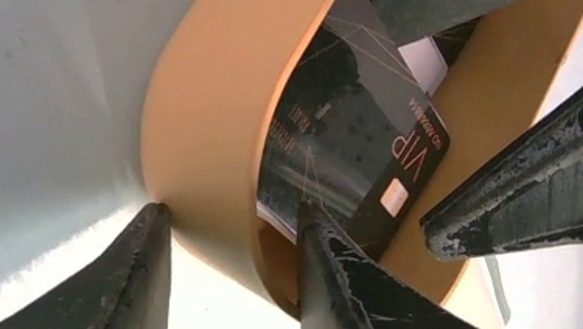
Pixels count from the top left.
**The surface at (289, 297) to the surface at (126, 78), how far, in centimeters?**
About 6.0 centimeters.

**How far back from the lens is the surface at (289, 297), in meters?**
0.148 meters from the camera.

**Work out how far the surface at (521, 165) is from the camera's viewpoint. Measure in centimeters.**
Estimated at 12.2 centimeters.

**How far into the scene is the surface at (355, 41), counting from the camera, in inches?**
Roughly 6.4 inches.

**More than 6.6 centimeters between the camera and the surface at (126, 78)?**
yes

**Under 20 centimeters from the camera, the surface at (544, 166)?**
yes

